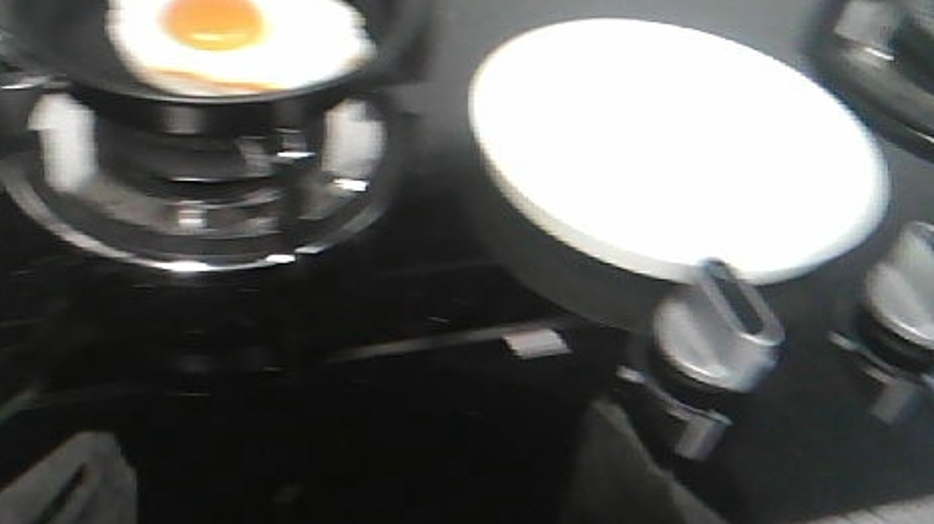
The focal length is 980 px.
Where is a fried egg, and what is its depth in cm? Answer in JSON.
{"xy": [244, 29], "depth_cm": 38.7}
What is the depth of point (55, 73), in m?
0.341
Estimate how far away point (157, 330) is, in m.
0.372
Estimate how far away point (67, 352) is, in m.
0.361
